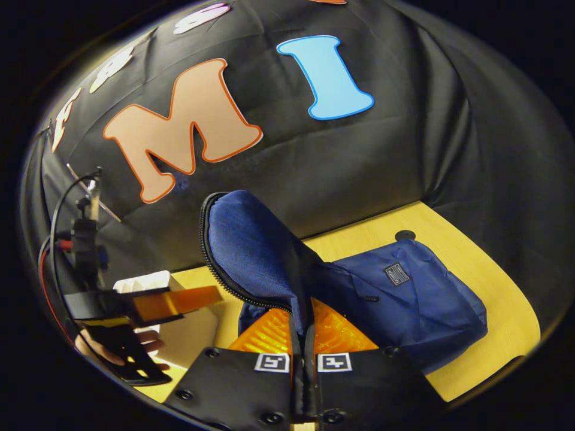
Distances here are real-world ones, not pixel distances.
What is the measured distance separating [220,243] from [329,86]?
40.2 cm

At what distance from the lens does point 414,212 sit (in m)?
0.428

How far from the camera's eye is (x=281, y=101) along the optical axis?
1.073 ft

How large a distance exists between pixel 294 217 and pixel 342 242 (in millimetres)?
142

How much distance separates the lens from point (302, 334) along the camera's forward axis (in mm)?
84

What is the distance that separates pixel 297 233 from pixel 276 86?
1.375 ft

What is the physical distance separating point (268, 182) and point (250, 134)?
0.433ft

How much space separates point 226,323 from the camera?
1.220ft

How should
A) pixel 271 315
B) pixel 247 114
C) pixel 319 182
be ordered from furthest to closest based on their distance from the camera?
1. pixel 319 182
2. pixel 247 114
3. pixel 271 315

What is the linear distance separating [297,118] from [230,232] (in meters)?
0.339

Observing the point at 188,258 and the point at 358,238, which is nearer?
the point at 358,238

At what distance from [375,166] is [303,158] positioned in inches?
6.75

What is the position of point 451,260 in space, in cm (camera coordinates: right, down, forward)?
(30.4, 9.5, 24.9)

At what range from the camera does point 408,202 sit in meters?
0.462

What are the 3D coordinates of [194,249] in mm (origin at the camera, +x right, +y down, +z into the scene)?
(-306, 124, 567)

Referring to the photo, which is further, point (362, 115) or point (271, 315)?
point (362, 115)

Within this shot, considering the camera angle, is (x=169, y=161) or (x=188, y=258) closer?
(x=169, y=161)

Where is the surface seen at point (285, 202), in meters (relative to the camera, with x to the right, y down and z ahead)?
(-0.005, -0.037, 0.463)

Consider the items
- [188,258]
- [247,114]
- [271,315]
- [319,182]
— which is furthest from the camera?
[188,258]

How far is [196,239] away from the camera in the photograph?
1.768ft

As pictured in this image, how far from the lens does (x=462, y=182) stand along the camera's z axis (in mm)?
366

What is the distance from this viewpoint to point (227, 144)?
0.371 m

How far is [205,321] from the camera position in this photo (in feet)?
1.129
